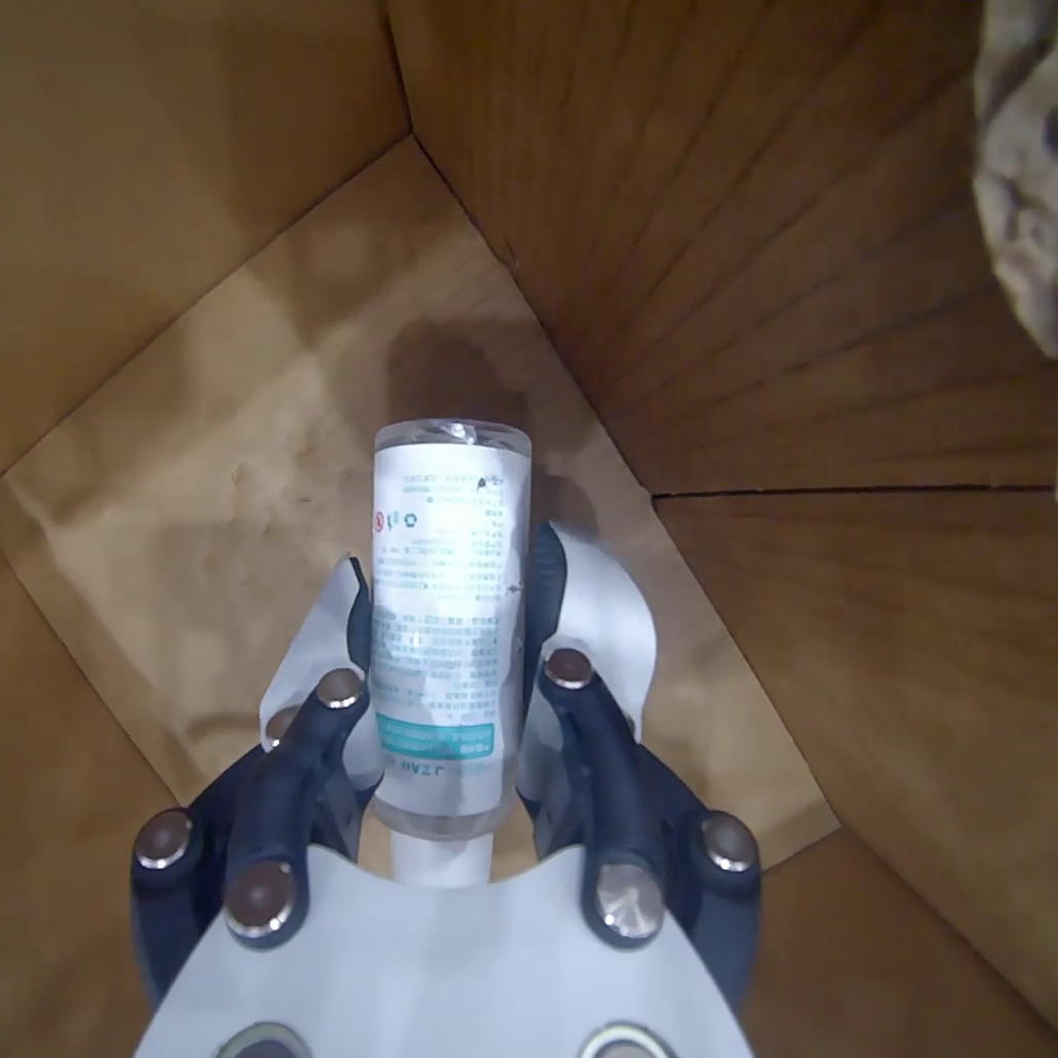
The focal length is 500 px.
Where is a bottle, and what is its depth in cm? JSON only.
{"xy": [448, 492], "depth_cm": 10.0}
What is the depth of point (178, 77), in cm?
8.9
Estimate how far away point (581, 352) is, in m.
0.14
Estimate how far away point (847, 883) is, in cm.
16.2
